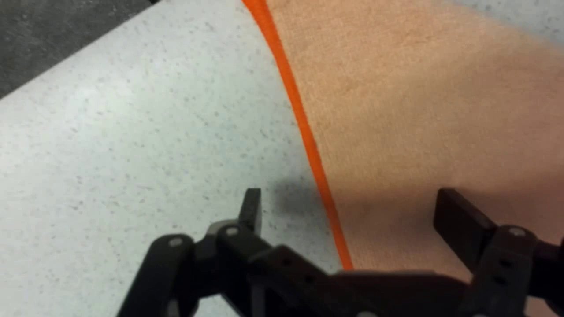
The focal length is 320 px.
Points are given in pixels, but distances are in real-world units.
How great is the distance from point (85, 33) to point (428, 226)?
129.5cm

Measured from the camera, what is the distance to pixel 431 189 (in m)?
0.17

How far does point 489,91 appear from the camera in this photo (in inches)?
6.09

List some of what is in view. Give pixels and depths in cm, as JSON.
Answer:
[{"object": "speckled white counter", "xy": [132, 145], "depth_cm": 18.3}, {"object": "orange towel", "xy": [418, 110], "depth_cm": 16.0}]

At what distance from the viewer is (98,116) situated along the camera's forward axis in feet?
0.59

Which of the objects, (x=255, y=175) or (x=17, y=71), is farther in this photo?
(x=17, y=71)

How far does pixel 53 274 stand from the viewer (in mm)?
209

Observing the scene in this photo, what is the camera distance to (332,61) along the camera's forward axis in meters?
0.16

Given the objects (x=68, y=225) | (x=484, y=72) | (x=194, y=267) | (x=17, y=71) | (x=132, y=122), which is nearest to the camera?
(x=194, y=267)

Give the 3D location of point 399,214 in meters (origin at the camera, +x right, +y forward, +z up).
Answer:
(0.062, 0.173, -0.029)

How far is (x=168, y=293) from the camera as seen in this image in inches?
3.39

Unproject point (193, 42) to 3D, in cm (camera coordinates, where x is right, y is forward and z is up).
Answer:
(-4.6, 16.6, 6.0)

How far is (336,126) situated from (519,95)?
3.41 inches

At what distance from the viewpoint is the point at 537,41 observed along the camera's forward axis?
0.484 feet

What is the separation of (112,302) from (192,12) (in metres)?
0.18

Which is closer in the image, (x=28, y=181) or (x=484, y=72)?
(x=484, y=72)

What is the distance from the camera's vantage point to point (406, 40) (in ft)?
0.50

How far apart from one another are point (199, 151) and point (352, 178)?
0.277 feet
